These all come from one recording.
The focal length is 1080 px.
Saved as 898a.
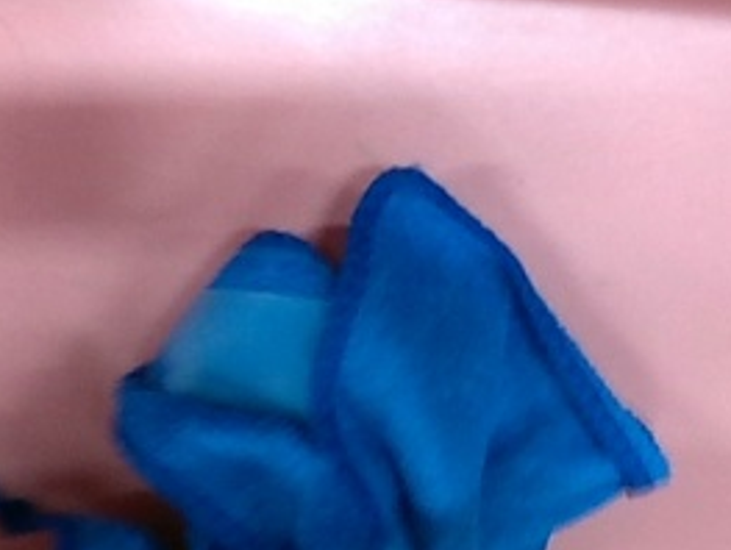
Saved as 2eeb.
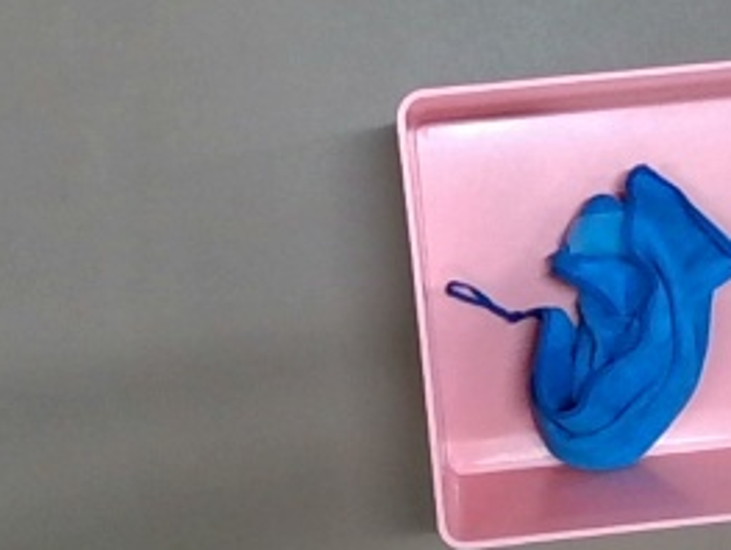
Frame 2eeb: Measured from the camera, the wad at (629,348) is 24.5 inches away.
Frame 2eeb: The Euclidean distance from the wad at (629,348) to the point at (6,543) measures 16.0 inches.
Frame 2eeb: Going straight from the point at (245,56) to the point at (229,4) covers 1.3 inches.
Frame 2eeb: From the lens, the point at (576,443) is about 24.7 inches away.
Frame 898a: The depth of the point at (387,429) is 8.5 inches.
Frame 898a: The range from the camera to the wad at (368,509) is 8.6 inches.
